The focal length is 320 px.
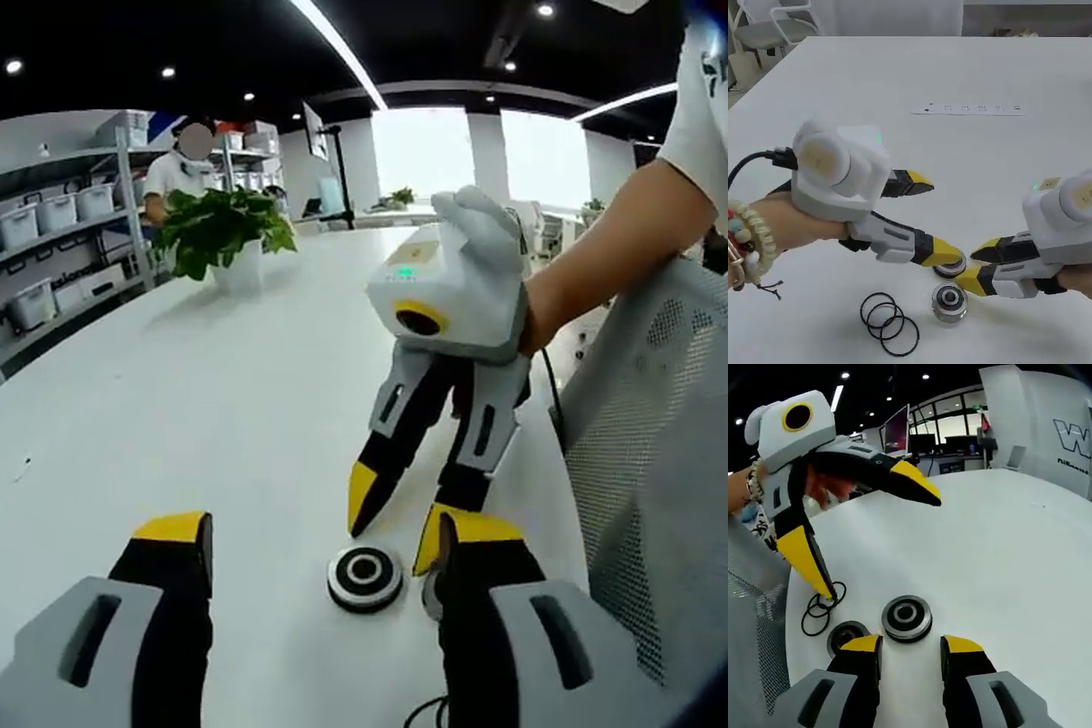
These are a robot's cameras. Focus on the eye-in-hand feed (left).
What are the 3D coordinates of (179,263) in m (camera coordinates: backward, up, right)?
(-0.659, 0.249, -0.442)

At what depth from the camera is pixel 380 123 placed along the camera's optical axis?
439.1 cm

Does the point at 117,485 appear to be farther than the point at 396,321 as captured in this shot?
Yes

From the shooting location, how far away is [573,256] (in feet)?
0.702

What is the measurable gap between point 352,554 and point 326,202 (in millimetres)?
2088

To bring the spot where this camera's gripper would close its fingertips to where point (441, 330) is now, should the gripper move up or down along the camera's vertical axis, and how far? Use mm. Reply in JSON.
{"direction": "up", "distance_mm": 77}

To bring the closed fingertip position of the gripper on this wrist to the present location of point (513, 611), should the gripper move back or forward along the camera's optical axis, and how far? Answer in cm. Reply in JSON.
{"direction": "back", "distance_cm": 6.7}

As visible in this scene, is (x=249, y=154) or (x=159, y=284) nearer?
(x=159, y=284)

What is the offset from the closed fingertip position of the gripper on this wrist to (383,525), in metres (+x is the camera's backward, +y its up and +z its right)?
(-0.082, -0.047, 0.021)

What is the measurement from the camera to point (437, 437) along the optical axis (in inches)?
10.58

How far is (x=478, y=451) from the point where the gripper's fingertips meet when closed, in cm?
8.1

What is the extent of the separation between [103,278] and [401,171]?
186.95 inches

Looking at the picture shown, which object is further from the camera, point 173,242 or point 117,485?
point 173,242

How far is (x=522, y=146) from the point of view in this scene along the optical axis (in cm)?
407.7

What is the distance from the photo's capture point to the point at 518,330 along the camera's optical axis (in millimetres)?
153

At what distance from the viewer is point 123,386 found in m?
0.389

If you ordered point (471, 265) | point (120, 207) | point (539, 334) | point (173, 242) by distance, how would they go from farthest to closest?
point (120, 207) > point (173, 242) > point (539, 334) > point (471, 265)

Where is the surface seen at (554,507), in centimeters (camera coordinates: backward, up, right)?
(-18.7, -10.3, 14.1)

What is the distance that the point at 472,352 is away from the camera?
0.552ft

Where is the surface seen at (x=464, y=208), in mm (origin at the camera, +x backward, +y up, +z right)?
(-126, 69, 46)

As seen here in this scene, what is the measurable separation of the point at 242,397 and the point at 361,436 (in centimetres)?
15.2

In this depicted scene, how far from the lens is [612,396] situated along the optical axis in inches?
8.49

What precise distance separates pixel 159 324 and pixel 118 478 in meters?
0.513

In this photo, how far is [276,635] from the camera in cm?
12.7

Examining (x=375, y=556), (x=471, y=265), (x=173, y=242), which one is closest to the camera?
(x=471, y=265)

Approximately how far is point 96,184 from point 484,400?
3191 mm

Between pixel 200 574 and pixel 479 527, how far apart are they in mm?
86
